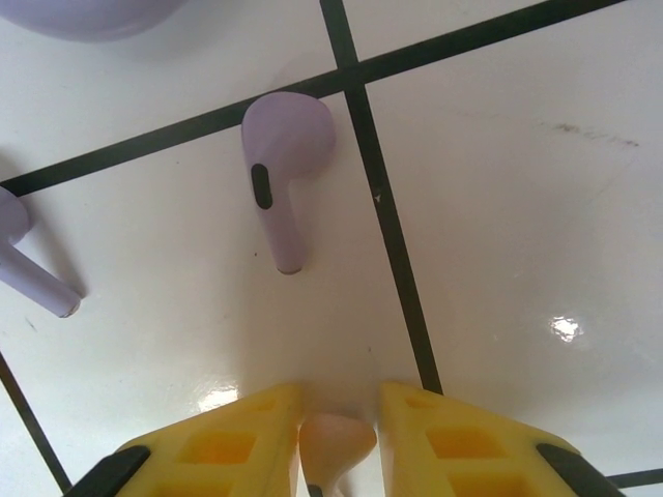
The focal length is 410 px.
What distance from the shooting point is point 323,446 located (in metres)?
0.09

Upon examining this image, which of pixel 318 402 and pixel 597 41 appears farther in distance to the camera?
pixel 318 402

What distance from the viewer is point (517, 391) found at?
8.8 centimetres

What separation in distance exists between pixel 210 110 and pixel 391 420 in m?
0.07

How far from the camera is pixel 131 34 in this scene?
7.0 centimetres

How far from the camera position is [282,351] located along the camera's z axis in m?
0.09

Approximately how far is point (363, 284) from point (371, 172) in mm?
23

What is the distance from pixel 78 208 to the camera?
0.09 metres

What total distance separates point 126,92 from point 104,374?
0.06 m

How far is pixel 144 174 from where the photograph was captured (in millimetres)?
83

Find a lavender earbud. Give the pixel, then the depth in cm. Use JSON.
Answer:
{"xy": [282, 155], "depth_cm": 7.0}

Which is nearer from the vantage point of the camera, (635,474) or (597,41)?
(597,41)

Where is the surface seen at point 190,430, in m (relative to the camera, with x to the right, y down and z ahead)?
(-0.024, 0.030, 0.069)

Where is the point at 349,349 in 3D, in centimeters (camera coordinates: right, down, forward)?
(0.4, 2.1, 8.9)

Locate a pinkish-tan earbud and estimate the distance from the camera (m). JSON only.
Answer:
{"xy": [334, 443], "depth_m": 0.087}

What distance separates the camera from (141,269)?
3.49 inches

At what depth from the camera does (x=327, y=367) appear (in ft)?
0.30

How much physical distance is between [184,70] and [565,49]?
6.8cm
